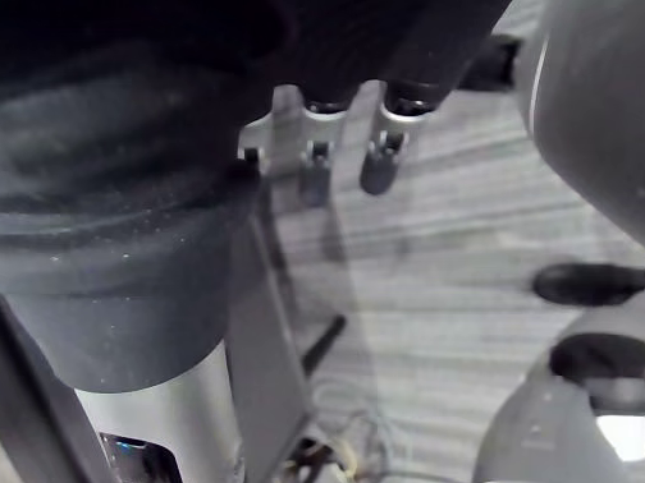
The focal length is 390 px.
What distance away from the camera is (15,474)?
0.284 metres

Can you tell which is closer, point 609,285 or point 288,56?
point 288,56

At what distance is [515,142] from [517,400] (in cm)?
38.1

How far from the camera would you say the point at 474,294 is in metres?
0.687

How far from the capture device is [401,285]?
29.23 inches

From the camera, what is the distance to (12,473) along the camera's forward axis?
28.2cm

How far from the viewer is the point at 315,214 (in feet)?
2.507

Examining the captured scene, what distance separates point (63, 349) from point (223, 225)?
3.5cm

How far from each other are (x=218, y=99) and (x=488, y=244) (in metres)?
0.653

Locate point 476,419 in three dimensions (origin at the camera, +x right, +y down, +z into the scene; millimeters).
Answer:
(305, 355, 788)

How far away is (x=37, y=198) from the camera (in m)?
0.047

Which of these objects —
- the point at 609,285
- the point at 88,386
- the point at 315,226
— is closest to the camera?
the point at 88,386

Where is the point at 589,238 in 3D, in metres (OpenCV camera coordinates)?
(0.374, -0.005, 0.575)

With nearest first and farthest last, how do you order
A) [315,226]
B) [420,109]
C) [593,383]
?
[420,109] → [593,383] → [315,226]

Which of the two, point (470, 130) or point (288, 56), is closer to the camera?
point (288, 56)

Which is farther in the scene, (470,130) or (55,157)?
(470,130)

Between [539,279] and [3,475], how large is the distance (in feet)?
2.294

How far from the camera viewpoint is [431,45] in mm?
88

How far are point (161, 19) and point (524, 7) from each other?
59.1 cm

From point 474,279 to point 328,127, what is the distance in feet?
1.937

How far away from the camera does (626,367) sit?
32.7cm

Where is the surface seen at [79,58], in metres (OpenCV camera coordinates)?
(-0.027, -0.020, 0.040)

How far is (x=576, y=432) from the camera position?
0.933 feet
